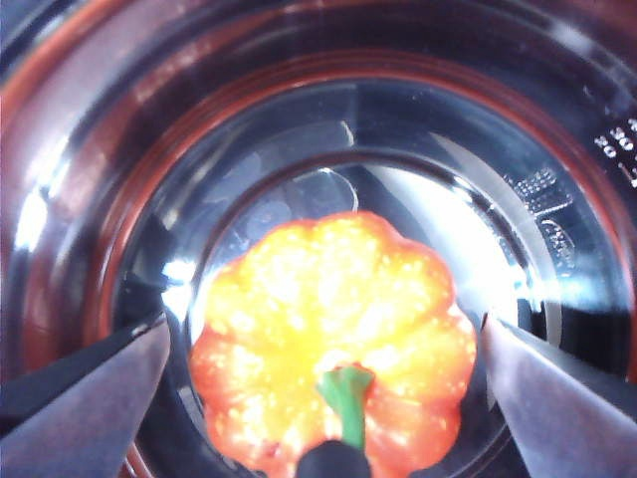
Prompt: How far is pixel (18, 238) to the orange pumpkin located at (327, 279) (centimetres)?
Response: About 7.3 centimetres.

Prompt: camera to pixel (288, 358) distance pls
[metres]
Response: About 0.106 metres.

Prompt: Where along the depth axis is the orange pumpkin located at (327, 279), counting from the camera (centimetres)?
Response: About 10.7 centimetres.

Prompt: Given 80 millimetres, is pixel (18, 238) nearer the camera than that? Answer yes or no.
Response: No.

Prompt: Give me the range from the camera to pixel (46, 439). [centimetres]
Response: About 6.6 centimetres.

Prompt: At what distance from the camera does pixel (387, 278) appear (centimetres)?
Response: About 10.8 centimetres.

